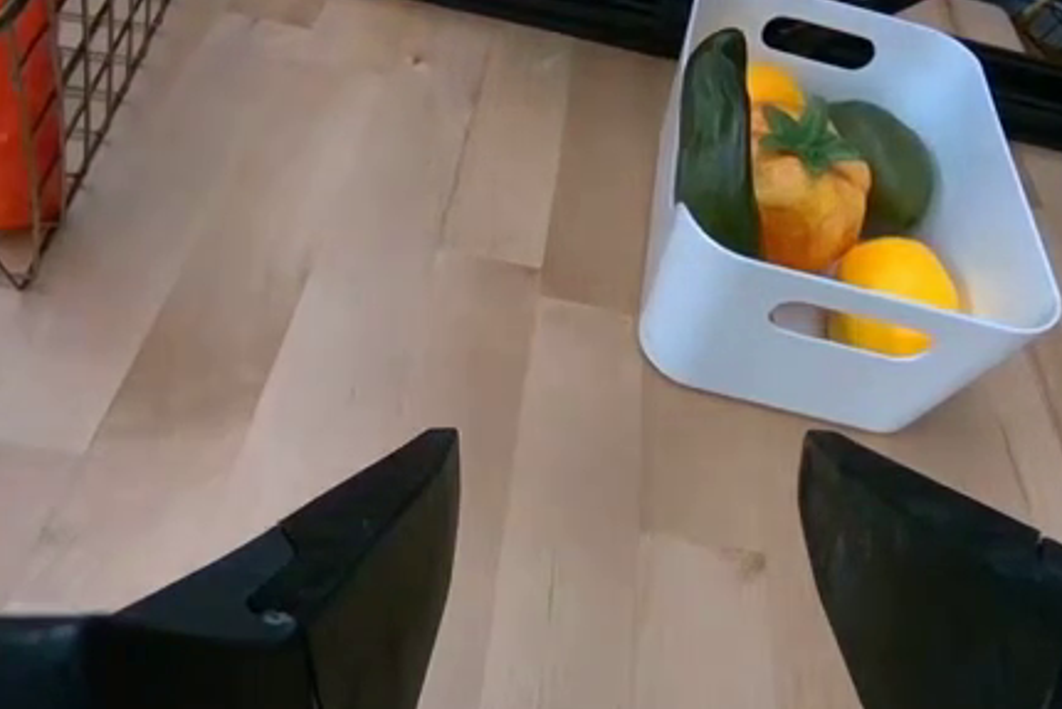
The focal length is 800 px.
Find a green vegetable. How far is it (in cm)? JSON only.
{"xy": [714, 186], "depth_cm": 29.5}
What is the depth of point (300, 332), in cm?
30.7
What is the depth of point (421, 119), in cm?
39.6
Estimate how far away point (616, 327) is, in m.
0.339
